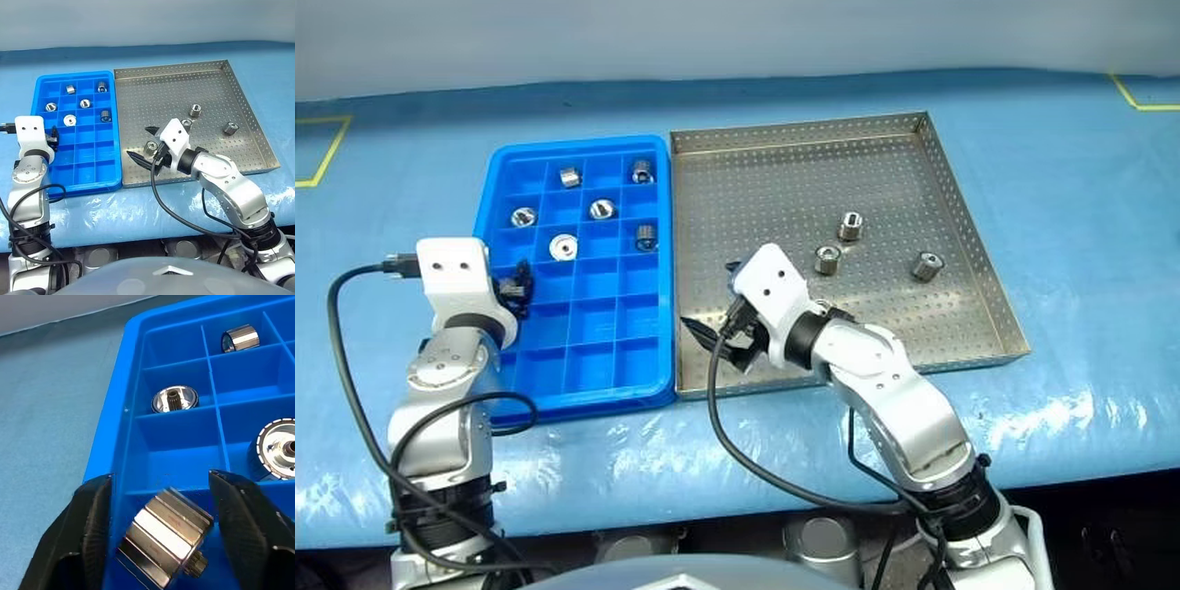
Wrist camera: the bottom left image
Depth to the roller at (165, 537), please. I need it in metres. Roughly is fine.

0.10 m

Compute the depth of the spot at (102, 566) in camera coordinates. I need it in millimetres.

82 mm

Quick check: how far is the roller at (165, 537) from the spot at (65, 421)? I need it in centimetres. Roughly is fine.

26 cm

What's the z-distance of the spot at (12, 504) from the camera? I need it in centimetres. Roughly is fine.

25 cm

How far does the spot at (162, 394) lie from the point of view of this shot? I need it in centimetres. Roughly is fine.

19 cm

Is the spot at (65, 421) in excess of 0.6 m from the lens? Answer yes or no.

No

